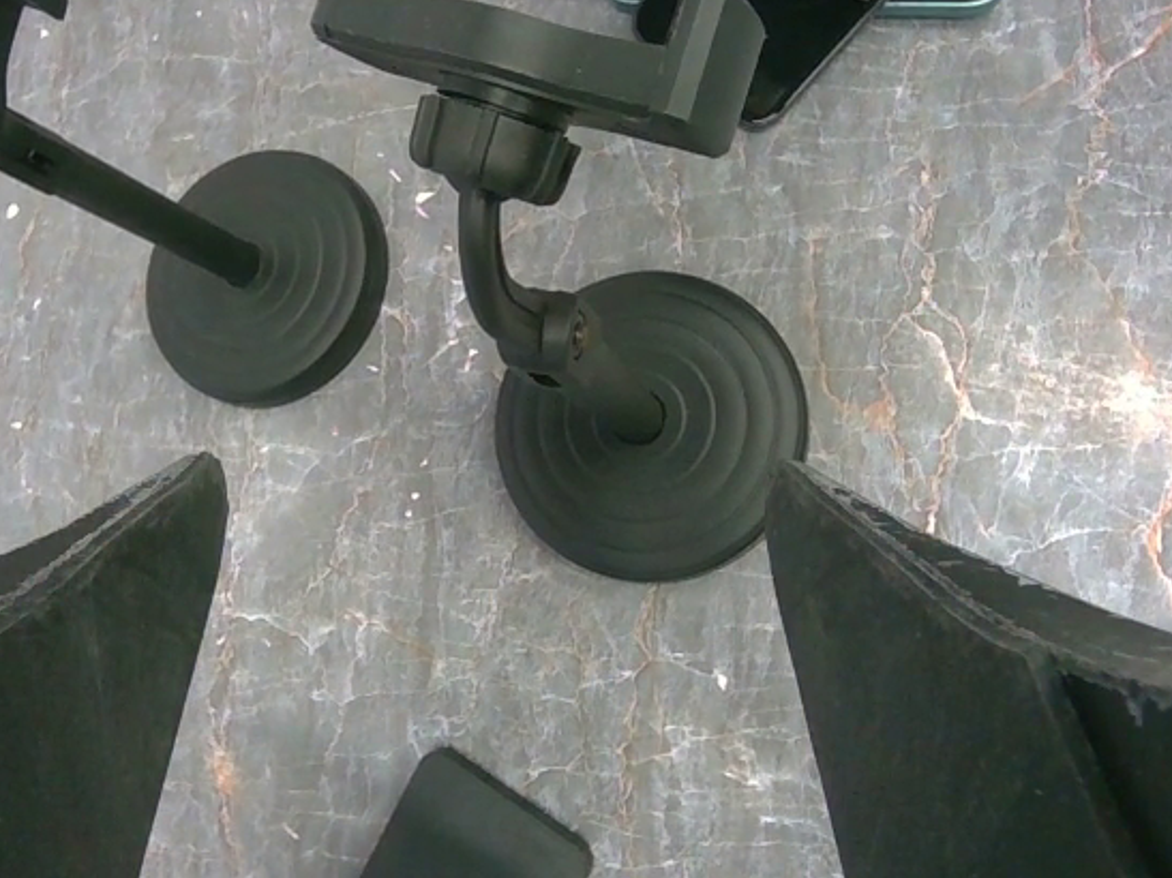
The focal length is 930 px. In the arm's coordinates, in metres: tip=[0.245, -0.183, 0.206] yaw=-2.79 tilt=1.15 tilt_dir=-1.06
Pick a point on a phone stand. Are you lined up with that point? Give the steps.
Phone stand: pixel (268, 258)
Going straight down, the gripper lands at: (688, 541)
Error right in the picture ≈ -0.166 m
Error up in the picture ≈ 0.122 m
Picture right, in the arm's axes = (cos(yaw), sin(yaw)) = (cos(-2.79), sin(-2.79)) = (-0.939, -0.344)
Picture up, in the arm's axes = (-sin(yaw), cos(yaw)) = (0.344, -0.939)
Move = error right × picture right + error up × picture up = -0.166 × (-0.939, -0.344) + 0.122 × (0.344, -0.939) = (0.198, -0.057) m
Goal = tip + move = (0.245, -0.183) + (0.198, -0.057) = (0.443, -0.240) m
Distance to move = √(0.198² + (-0.057)²) = 0.206 m
Lined up (within 0.02 m)? 0.206 ≥ 0.02, so no
